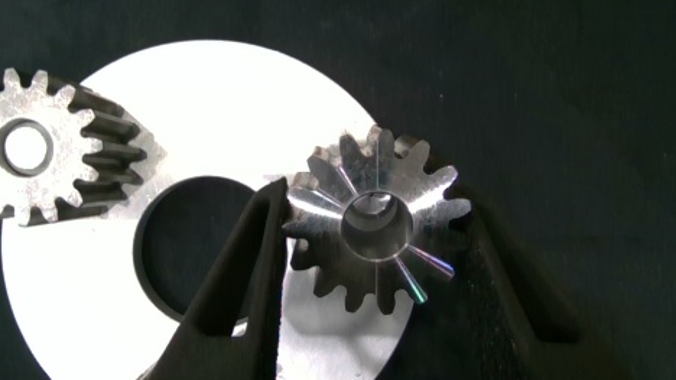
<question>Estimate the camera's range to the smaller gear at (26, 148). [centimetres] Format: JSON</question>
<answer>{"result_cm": 12.3}</answer>
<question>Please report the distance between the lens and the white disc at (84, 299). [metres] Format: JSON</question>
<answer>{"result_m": 0.151}</answer>
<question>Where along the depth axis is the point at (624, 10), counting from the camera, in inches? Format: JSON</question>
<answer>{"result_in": 6.4}</answer>
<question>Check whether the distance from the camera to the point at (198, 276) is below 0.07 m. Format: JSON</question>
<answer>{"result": false}</answer>
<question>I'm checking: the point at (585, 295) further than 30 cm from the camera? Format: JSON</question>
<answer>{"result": false}</answer>
